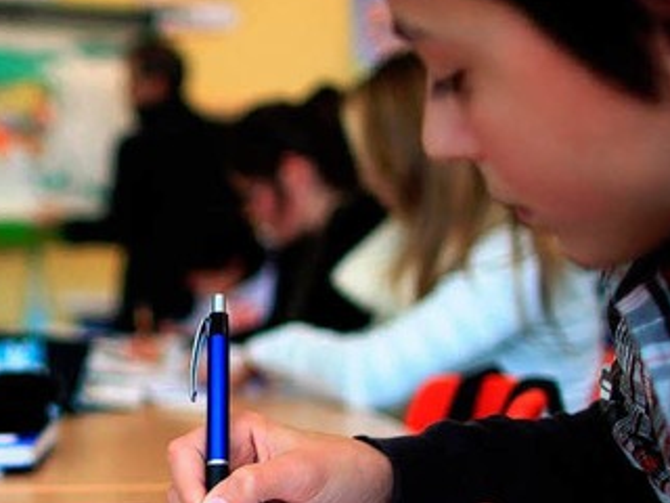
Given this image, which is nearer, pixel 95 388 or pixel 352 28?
pixel 95 388

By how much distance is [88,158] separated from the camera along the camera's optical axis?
4504 mm

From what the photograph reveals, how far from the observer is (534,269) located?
1.96 m

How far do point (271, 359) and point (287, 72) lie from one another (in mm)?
2964

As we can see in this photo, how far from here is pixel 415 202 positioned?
7.10 ft

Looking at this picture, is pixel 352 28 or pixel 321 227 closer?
pixel 321 227

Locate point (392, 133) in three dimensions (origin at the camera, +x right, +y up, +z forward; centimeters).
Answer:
(9, 19, 218)

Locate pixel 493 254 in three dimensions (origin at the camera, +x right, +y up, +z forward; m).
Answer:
(0.24, -0.01, 2.02)

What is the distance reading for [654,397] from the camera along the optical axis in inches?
30.1

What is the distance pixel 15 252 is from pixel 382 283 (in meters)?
2.71

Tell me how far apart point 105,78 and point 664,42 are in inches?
161

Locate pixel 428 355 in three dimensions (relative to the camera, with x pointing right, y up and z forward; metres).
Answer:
(0.14, -0.16, 1.98)

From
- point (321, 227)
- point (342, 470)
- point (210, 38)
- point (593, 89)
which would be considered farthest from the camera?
point (210, 38)

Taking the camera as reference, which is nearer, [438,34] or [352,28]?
[438,34]

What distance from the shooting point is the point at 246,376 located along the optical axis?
2204 mm

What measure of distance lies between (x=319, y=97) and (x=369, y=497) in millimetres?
2249

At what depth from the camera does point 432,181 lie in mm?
2119

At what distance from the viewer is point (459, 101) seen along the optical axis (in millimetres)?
658

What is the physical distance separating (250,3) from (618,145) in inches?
172

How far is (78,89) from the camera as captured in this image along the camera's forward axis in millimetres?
4486

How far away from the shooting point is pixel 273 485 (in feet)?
2.80

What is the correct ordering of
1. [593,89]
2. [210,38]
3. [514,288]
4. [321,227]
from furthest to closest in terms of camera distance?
[210,38] > [321,227] > [514,288] > [593,89]

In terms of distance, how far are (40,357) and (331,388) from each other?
1.45ft
